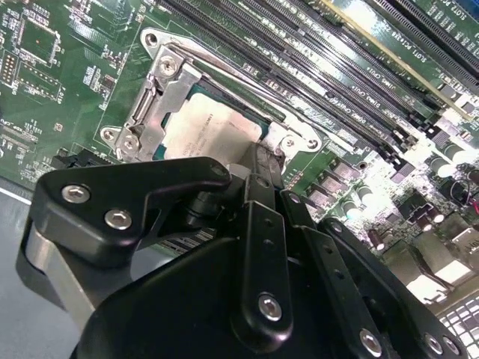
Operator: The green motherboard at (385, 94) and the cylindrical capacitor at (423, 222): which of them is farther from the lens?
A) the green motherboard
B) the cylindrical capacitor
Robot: B) the cylindrical capacitor
